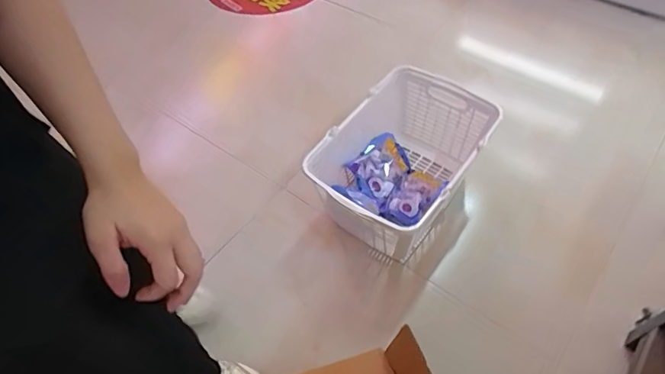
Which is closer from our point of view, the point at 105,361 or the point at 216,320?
the point at 105,361

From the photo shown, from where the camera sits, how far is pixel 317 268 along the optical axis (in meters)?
1.089

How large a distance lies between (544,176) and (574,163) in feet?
0.428

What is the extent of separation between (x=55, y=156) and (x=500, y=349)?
0.886m

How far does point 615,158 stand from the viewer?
5.772ft

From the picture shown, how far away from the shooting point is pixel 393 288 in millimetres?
1047

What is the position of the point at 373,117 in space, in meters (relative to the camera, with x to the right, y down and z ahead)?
(0.119, -0.202, 1.302)

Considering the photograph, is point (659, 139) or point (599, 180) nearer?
point (659, 139)

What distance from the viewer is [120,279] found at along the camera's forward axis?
0.371 metres

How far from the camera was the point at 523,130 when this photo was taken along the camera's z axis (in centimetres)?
194.7

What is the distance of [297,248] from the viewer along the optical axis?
43.99 inches

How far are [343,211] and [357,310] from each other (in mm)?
246

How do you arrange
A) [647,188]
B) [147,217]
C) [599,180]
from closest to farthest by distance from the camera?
[147,217]
[647,188]
[599,180]

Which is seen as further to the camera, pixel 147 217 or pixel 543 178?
pixel 543 178

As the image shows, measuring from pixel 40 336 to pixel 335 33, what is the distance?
1408 millimetres

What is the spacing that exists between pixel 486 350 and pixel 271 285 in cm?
49.4

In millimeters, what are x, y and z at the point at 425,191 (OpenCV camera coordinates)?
(229, 12, 1094)

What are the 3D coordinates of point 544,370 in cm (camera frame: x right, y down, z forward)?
(43.0, 37.1, 90.2)

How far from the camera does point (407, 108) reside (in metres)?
1.218

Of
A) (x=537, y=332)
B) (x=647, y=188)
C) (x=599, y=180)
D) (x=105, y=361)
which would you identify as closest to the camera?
(x=105, y=361)

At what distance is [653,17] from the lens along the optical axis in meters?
1.433

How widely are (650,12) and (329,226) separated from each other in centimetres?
125.2

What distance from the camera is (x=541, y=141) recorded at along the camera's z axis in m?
1.922
